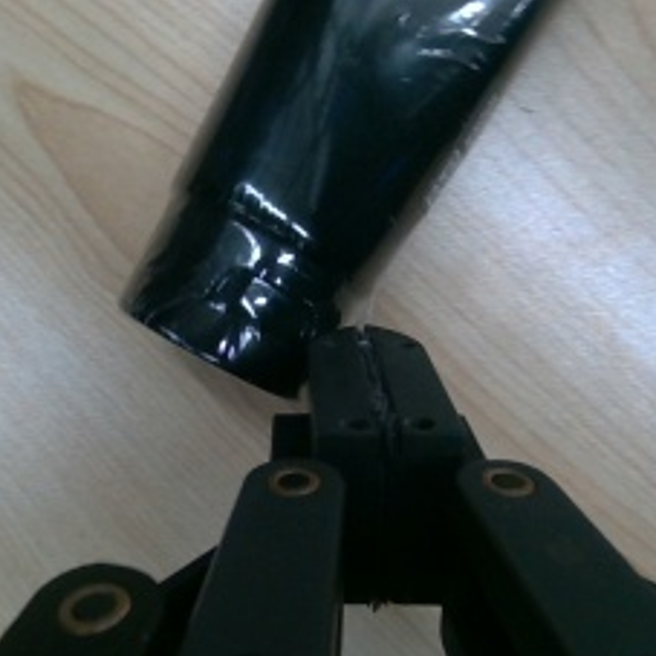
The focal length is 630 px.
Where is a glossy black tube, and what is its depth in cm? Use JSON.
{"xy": [365, 76], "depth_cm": 10.3}
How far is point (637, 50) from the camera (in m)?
0.12
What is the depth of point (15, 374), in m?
0.14
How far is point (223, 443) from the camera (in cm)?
13.8
